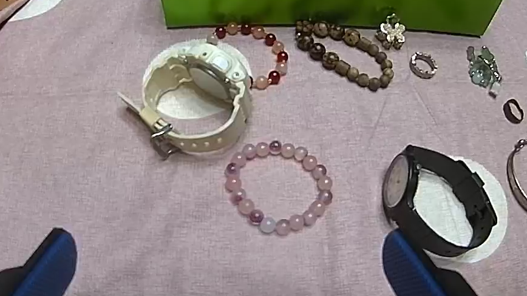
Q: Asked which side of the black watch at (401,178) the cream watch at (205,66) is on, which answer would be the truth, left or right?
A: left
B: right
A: A
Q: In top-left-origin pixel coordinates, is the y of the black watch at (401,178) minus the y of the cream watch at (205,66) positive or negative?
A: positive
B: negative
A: A
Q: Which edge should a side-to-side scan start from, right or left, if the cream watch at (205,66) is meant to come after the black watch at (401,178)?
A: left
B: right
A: B
